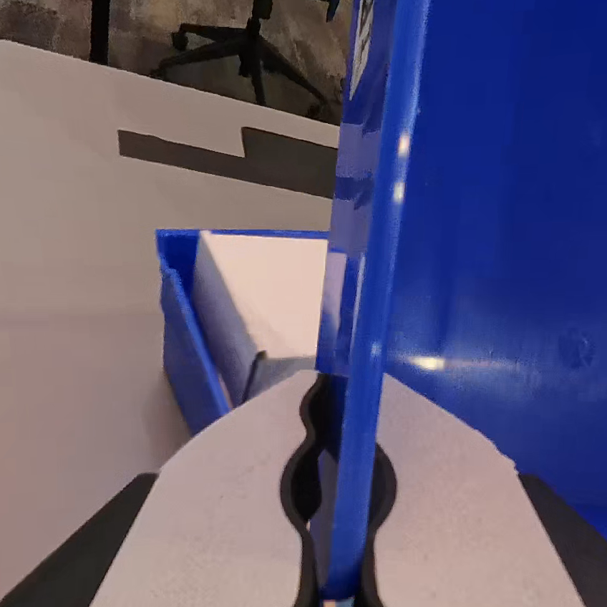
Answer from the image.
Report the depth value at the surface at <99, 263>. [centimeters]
48.7
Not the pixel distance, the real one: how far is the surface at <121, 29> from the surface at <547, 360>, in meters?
2.744
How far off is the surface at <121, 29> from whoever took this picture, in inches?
102.6
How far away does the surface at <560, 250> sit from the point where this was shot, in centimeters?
20.0
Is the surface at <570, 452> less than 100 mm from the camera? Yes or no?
no
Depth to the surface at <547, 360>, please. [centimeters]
19.1
